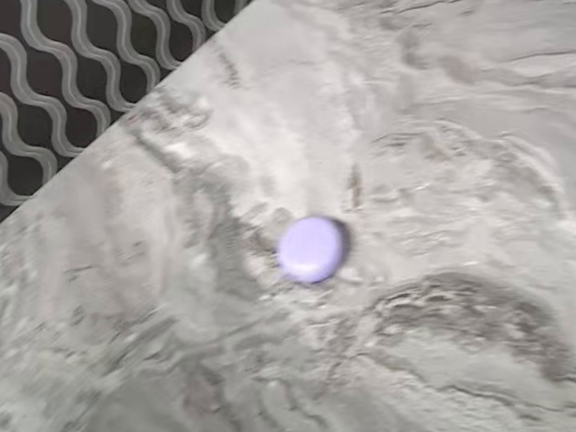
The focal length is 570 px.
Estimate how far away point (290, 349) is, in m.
0.39
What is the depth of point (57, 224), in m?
0.55
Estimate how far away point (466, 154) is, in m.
0.45
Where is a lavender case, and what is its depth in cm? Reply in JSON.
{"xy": [311, 250], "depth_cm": 41.1}
